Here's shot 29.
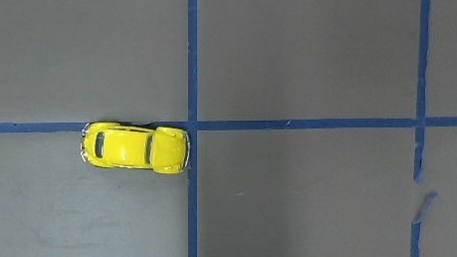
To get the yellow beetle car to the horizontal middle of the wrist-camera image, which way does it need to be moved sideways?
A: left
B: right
B
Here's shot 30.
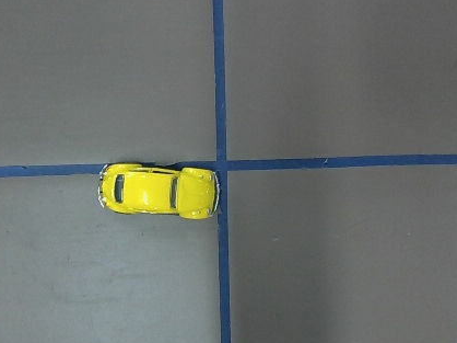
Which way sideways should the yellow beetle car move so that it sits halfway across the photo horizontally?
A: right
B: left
A
